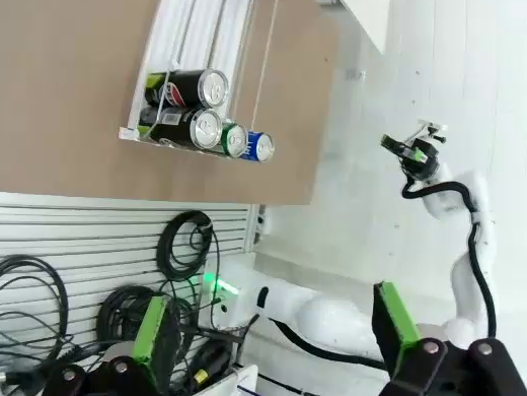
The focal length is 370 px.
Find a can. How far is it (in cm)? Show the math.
Position in the image: (259, 150)
Edges: (255, 161), (263, 133)
Size in the image = sqrt((263 - 255)**2 + (161 - 133)**2) = 29 px
Real size ~ 5.0 cm
Distance = focal length * real size / size in the image = 370 * 5.0 / 29 = 63.8 cm
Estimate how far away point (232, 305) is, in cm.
97.6
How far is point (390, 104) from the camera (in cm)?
201.8
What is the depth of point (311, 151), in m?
1.09
